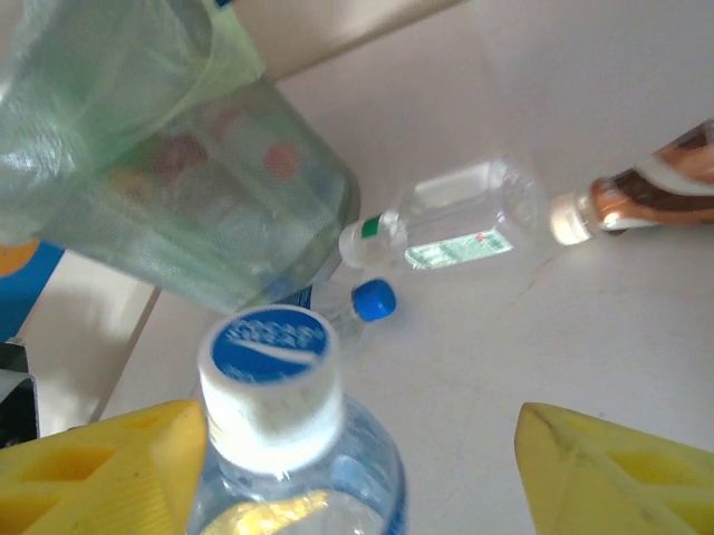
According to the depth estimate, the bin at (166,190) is 12.2 inches from the camera.
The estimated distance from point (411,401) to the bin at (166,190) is 9.1 inches.
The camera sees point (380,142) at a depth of 19.0 inches.
